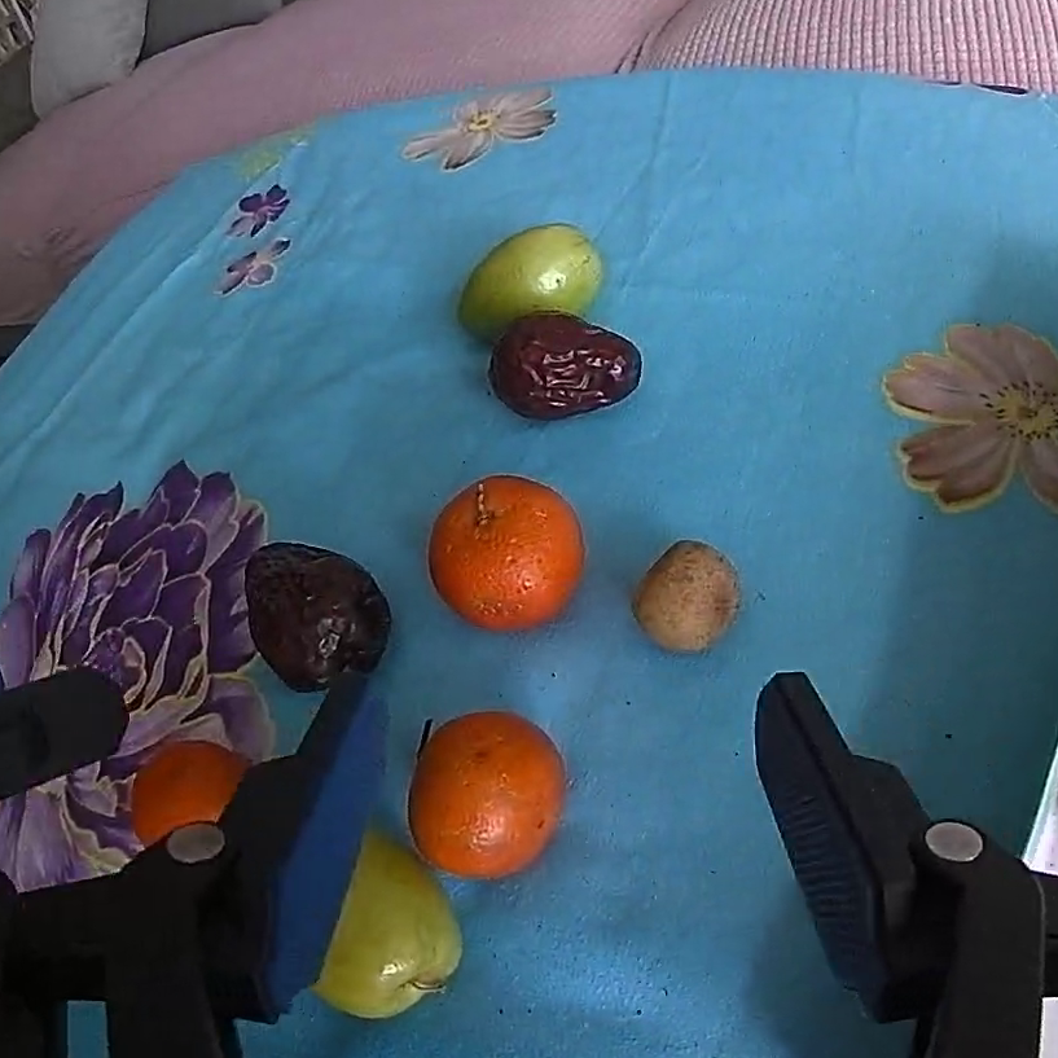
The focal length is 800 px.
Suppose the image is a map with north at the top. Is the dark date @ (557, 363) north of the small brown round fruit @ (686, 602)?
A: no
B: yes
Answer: B: yes
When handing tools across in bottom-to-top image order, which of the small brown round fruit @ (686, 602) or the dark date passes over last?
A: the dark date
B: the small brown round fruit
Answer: A: the dark date
